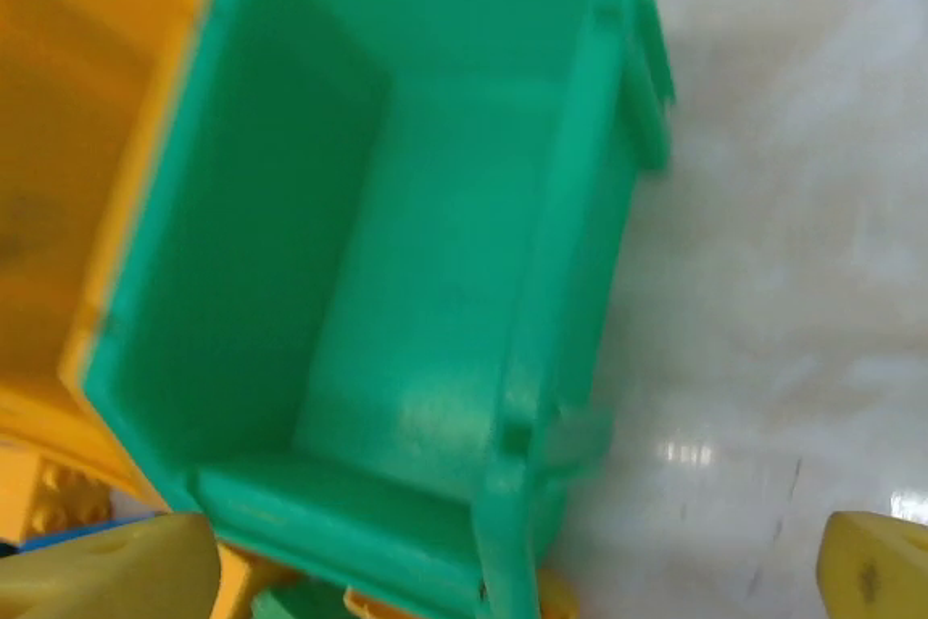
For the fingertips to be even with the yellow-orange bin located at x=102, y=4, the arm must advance 18.6 cm.
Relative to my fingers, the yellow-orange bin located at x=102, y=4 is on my left.
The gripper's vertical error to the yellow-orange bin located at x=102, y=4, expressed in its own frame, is 7.2 cm up.
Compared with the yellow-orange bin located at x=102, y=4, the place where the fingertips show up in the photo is lower.
